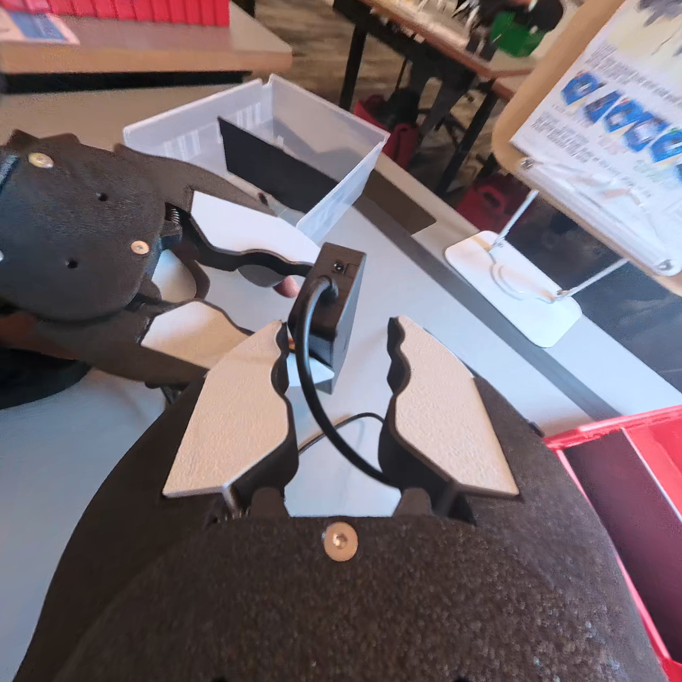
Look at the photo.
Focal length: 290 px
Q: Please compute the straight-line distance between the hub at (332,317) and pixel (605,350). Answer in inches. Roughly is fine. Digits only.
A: 22
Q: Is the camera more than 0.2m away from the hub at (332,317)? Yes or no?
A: no
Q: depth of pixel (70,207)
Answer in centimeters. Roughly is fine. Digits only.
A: 11
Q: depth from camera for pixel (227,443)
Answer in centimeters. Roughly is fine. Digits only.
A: 7
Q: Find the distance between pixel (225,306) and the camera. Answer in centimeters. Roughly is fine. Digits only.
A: 34
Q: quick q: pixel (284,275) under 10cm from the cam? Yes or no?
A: no
